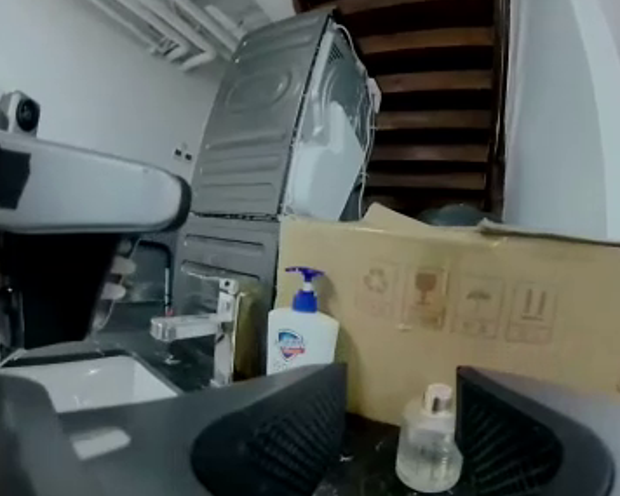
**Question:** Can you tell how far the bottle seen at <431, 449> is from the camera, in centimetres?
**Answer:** Approximately 18.1 centimetres.

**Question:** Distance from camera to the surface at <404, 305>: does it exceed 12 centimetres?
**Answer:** Yep

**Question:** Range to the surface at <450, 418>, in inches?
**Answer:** Approximately 7.2 inches.

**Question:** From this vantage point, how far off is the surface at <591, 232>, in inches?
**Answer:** The surface at <591, 232> sits about 13.6 inches away.

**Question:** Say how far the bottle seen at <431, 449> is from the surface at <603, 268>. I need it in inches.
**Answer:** Approximately 9.9 inches.

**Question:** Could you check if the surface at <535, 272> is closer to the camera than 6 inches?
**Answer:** Nope

